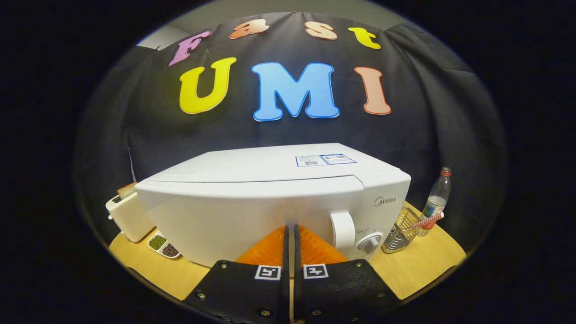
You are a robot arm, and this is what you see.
Looking at the spot at pixel (333, 86) and the spot at pixel (314, 272), the camera sits closer to the spot at pixel (314, 272).
Seen from the camera, of the spot at pixel (299, 105) and the spot at pixel (322, 260) the further one is the spot at pixel (299, 105).
The camera sees the spot at pixel (315, 59) at a depth of 0.47 metres.
